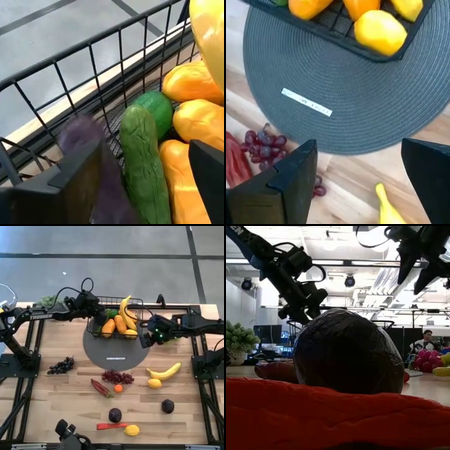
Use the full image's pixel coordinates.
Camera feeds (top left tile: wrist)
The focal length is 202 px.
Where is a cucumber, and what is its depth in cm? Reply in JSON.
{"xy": [142, 158], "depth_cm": 17.1}
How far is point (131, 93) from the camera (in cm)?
26.9
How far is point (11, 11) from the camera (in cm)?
151.5
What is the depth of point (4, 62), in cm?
130.3
